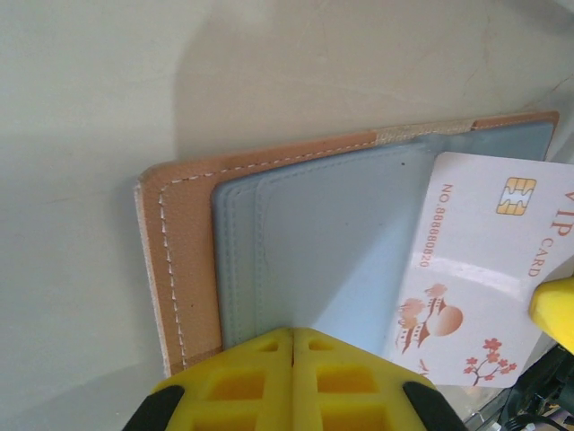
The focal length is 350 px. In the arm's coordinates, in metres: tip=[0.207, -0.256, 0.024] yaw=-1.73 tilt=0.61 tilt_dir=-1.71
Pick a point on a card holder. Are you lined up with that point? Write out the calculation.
Card holder: pixel (188, 233)
Where the gripper would land if lowered vertically: (277, 329)
Error right in the image ≈ -0.021 m
Error up in the image ≈ 0.038 m
Image right, in the arm's axes = (cos(yaw), sin(yaw)) = (cos(-1.73), sin(-1.73)) = (-0.159, -0.987)
Image up, in the arm's axes = (-sin(yaw), cos(yaw)) = (0.987, -0.159)
Move = error right * image right + error up * image up = -0.021 * (-0.159, -0.987) + 0.038 * (0.987, -0.159) = (0.041, 0.015) m
New position = tip + move = (0.207, -0.256) + (0.041, 0.015) = (0.248, -0.241) m
Distance to move = sqrt(0.041^2 + 0.015^2) = 0.044 m
Lined up (within 0.02 m)? 0.044 >= 0.02, so no
